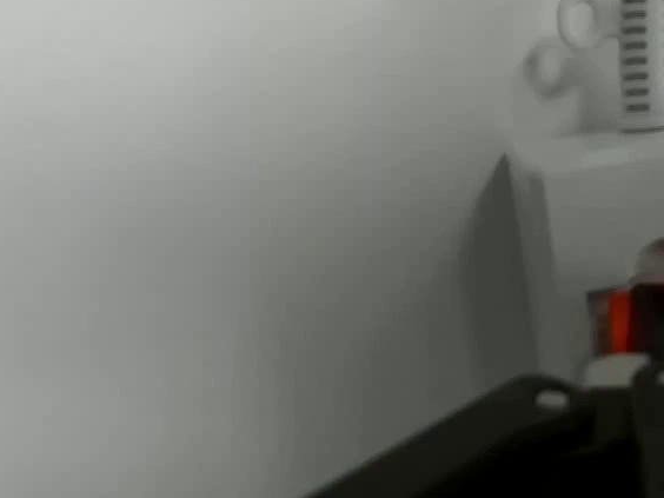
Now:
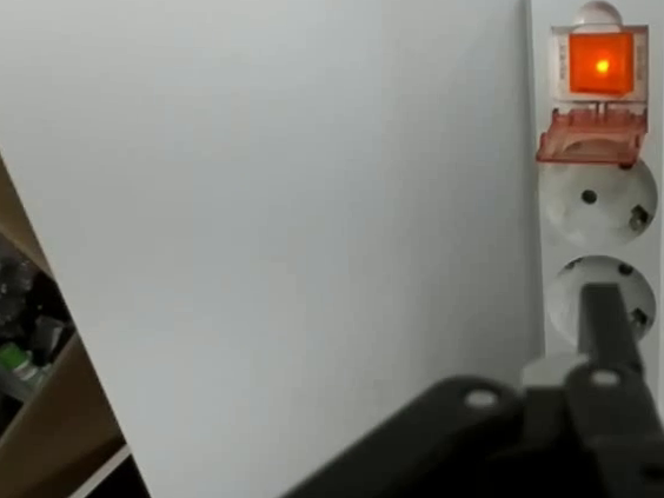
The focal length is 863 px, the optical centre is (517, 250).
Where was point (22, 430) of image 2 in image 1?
out of view
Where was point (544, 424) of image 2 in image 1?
on the gripper
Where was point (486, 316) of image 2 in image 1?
out of view
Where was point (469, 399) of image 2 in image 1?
on the gripper
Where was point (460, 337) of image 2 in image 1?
out of view
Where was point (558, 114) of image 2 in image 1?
out of view
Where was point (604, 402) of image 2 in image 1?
on the gripper
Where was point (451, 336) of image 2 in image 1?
out of view
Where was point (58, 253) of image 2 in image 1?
out of view
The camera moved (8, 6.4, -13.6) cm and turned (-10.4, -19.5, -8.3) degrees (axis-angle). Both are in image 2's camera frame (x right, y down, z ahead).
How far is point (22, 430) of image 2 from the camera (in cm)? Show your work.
Same point in image 1: out of view, so can't triangulate
Depth ≈ 86.8 cm
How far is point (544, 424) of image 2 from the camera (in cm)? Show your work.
Same point in image 1: it moves with the camera, so can't triangulate
Depth ≈ 12.5 cm
